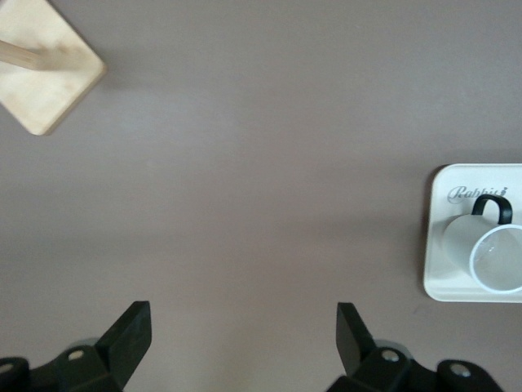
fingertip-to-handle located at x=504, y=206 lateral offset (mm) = right: 327
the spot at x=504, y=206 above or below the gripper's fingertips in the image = above
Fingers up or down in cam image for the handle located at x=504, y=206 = up
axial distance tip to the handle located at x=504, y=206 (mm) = 252
